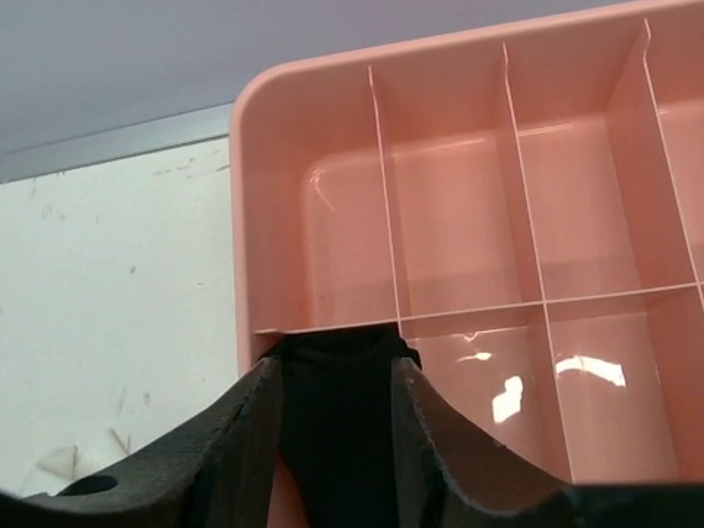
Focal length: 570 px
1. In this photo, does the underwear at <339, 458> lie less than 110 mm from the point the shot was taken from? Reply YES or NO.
NO
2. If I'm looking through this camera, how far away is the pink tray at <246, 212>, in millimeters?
~245 mm
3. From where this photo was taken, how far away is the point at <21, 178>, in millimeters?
~374 mm
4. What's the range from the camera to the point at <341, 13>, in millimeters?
~288 mm
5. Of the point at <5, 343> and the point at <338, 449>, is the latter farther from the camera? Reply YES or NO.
NO
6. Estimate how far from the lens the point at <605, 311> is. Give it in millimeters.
~281 mm
